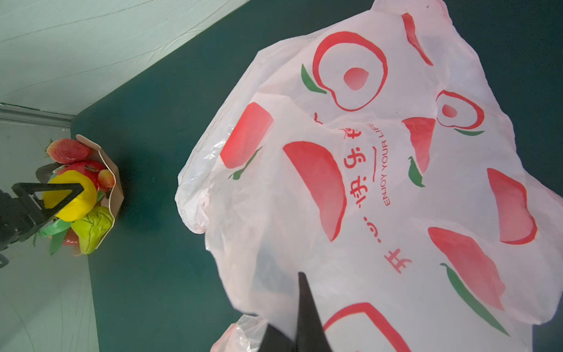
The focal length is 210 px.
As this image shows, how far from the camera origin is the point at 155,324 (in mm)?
503

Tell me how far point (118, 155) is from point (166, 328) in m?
0.414

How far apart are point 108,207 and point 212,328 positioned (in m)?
0.341

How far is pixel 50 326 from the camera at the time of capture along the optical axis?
569mm

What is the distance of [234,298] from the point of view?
0.094 m

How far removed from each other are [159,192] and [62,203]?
0.496 feet

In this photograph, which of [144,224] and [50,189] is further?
[144,224]

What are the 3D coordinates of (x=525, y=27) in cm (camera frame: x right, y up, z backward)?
(27.9, 15.9, -21.6)

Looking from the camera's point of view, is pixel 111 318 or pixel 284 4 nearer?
pixel 284 4

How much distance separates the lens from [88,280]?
636 millimetres

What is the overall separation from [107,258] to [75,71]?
1.456 feet

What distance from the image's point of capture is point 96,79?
53.0cm

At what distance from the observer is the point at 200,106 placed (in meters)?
0.431

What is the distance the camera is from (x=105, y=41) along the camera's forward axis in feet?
1.387

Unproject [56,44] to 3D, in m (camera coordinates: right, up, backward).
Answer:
(-0.436, 0.238, -0.410)

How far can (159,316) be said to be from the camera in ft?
1.628

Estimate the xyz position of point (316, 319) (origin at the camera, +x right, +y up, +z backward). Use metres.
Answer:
(0.012, -0.043, -0.067)

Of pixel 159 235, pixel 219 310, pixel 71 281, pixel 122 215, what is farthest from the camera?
pixel 71 281

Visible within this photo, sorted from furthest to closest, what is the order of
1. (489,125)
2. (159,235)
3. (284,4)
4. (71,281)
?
1. (71,281)
2. (159,235)
3. (284,4)
4. (489,125)

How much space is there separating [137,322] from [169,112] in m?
0.480

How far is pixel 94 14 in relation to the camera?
364mm

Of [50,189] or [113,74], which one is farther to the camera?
[113,74]

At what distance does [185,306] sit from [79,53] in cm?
54.4
